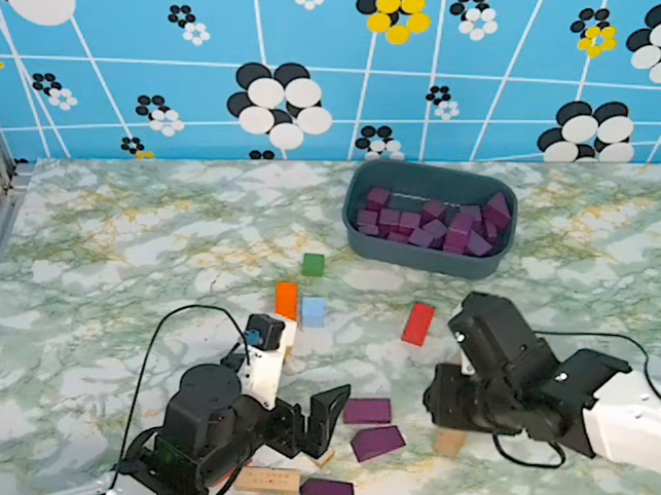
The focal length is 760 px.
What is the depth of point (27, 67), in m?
1.121
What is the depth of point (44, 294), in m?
1.082
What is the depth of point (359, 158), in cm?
125.2
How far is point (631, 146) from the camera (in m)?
1.243
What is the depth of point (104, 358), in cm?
101.8
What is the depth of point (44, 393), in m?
0.979
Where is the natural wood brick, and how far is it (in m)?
(266, 481), 0.892 m
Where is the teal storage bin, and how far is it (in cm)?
(428, 219), 112.9 cm
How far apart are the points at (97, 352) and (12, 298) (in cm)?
16.0
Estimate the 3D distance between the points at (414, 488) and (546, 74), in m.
0.634
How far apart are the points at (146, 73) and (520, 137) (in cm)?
60.1
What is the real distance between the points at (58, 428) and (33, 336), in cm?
15.1
